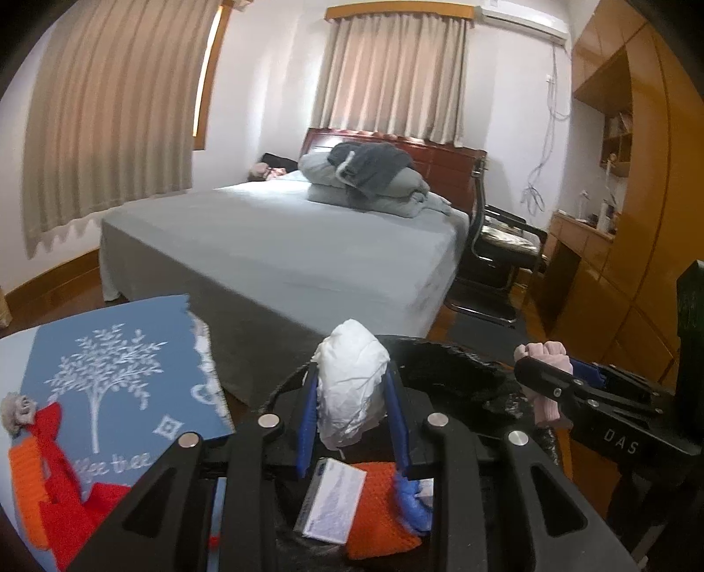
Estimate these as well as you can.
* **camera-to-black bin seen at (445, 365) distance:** 33.6cm
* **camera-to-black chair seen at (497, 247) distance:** 130.9cm
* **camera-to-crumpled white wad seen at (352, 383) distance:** 10.0cm
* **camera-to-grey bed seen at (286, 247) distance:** 76.7cm
